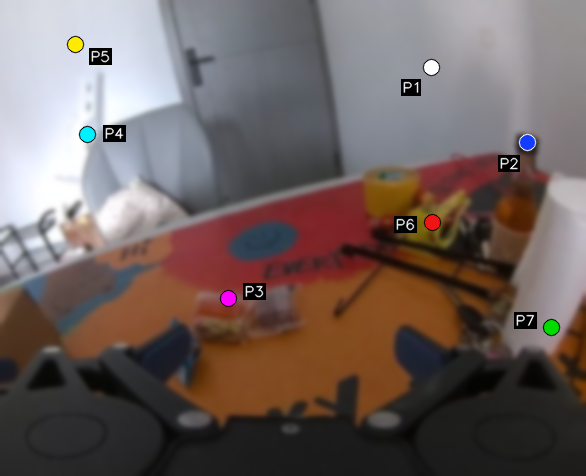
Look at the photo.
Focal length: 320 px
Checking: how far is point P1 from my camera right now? about 32 in
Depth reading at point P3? about 13 in
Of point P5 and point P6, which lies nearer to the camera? point P6
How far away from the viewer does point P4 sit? about 61 in
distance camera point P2 about 9 in
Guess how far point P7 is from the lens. about 7 in
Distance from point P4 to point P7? about 82 in
